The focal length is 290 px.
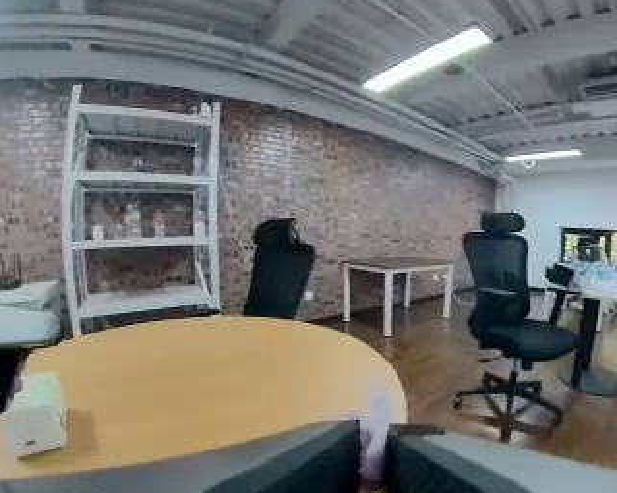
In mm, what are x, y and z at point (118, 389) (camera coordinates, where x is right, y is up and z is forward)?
(-414, -286, 545)

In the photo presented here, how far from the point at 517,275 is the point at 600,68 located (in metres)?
2.716

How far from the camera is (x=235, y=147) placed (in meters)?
2.793

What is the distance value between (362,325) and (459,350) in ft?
3.761

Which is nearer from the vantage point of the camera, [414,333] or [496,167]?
[414,333]

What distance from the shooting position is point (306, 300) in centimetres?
321.0

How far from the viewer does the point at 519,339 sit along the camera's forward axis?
45.07 inches

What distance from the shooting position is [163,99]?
245.2cm

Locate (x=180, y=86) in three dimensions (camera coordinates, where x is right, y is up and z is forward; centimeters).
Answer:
(-118.2, 144.1, 249.5)

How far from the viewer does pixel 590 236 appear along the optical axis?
3614 millimetres

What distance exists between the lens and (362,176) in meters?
3.558

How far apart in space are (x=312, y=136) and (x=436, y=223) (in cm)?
242.5

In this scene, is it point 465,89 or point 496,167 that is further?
point 496,167

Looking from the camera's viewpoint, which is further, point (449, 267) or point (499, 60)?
point (449, 267)

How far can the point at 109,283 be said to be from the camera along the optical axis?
2.268 metres

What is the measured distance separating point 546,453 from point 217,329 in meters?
1.583

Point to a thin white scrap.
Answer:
(372, 432)

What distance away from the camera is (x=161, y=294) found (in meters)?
2.146
